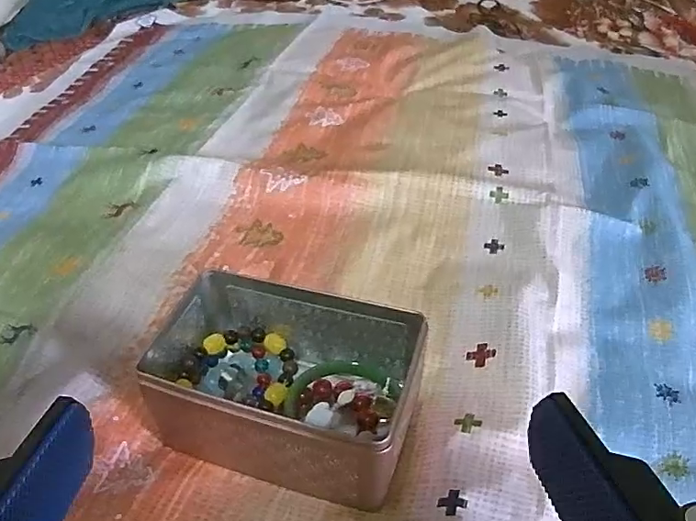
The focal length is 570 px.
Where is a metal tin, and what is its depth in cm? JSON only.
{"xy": [333, 466], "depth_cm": 26.6}
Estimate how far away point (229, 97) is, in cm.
65.4
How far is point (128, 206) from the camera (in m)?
0.501
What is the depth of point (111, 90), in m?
0.710
